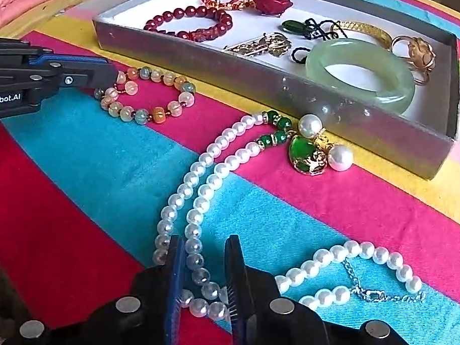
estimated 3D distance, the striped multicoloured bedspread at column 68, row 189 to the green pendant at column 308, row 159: 13 cm
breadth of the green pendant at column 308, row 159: 2 cm
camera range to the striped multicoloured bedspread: 16 cm
